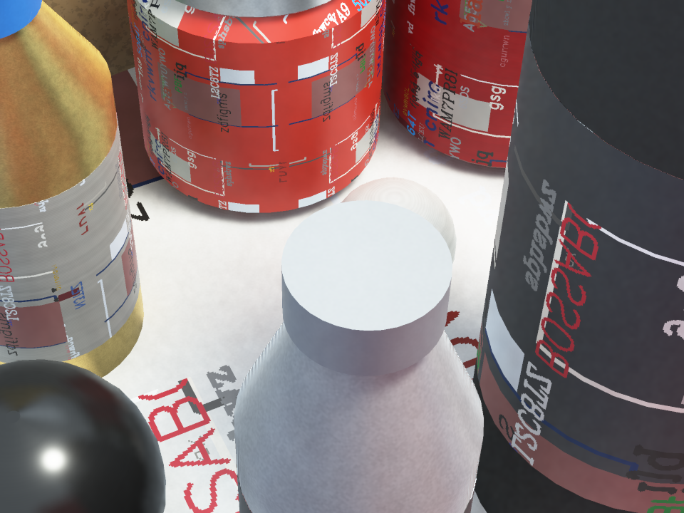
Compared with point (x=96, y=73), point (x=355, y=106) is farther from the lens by 8.3 cm.
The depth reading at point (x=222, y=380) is 41.8 cm.
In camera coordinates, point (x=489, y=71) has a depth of 43.9 cm.
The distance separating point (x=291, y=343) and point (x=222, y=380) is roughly 16.6 cm.
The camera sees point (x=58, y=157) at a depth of 34.6 cm.
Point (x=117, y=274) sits 39.5 cm from the camera.
